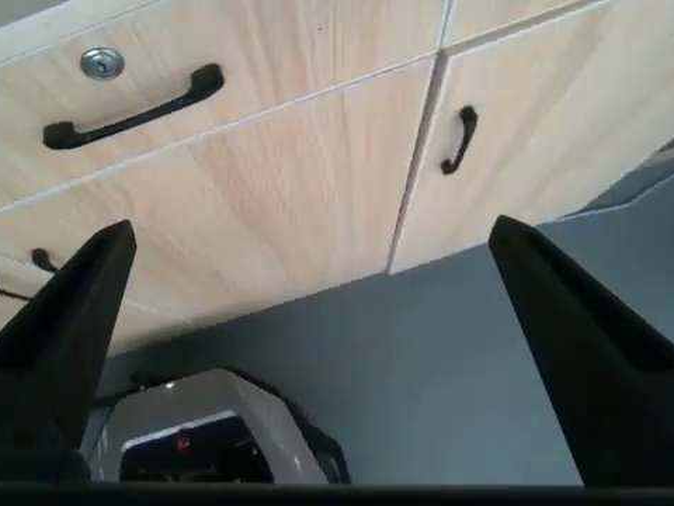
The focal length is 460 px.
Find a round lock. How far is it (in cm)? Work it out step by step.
Pixel: (98, 62)
Edges: (80, 63), (124, 63)
Apparent span = 124 − 80 = 44 px
True span ≈ 2.4 cm
Depth = focal length × true span / apparent span = 460 × 2.4 / 44 = 25.1 cm
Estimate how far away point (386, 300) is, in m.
1.104
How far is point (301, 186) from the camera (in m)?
0.514
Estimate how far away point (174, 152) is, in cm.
37.5
